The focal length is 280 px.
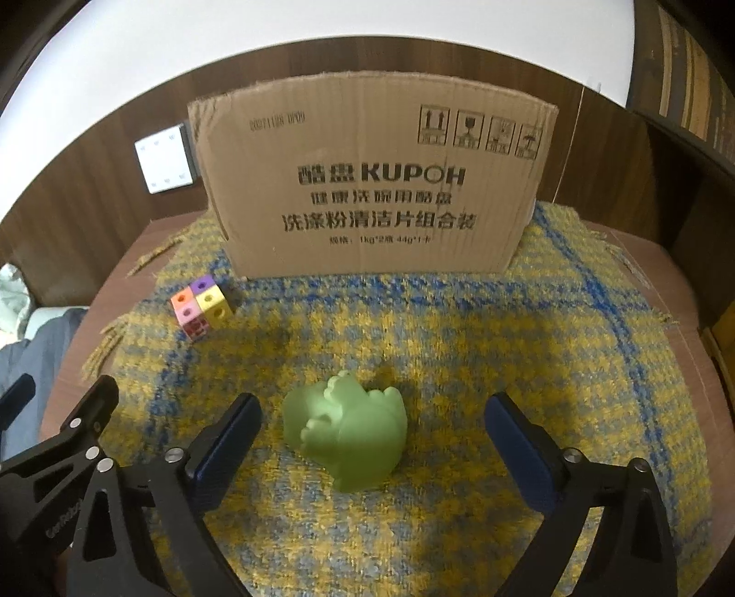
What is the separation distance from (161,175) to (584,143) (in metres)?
0.584

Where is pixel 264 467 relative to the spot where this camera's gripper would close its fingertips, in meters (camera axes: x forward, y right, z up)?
(0.003, -0.060, -0.047)

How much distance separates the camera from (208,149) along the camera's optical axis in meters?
0.131

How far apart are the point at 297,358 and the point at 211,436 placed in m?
0.103

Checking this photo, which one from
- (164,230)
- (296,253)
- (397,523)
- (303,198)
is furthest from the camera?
(164,230)

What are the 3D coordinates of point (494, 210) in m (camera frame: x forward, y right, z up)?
(0.178, 0.088, 0.075)

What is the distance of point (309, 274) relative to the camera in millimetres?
221

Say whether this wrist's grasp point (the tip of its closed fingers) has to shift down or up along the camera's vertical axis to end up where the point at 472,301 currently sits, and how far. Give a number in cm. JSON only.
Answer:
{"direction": "up", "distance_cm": 4.8}

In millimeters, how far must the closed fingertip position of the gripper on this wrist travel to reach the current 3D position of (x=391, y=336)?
63

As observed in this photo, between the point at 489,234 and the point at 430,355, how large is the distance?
102 mm

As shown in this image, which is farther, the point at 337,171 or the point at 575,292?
the point at 575,292

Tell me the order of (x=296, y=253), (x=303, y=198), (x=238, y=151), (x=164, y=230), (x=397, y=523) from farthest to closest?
(x=164, y=230), (x=296, y=253), (x=303, y=198), (x=238, y=151), (x=397, y=523)

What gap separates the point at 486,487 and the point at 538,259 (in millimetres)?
220

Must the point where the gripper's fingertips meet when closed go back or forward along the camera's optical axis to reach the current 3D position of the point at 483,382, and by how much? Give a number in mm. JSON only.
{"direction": "forward", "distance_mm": 36}

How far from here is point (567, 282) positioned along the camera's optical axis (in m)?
0.225

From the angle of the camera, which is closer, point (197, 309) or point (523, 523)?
point (523, 523)

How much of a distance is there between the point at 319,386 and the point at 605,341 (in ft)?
0.748

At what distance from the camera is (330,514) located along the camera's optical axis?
0.117 metres

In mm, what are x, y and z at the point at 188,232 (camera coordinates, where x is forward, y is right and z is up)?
(283, -224, 102)

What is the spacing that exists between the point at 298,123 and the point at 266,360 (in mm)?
147

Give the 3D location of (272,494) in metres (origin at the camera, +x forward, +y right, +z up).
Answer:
(0.122, -0.053, -0.095)

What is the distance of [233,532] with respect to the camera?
10.4cm

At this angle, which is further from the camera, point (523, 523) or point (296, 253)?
point (296, 253)

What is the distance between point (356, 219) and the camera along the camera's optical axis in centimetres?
18.3

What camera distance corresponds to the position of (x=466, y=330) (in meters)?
0.190

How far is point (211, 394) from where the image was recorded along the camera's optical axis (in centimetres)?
15.7

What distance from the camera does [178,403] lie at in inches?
5.94
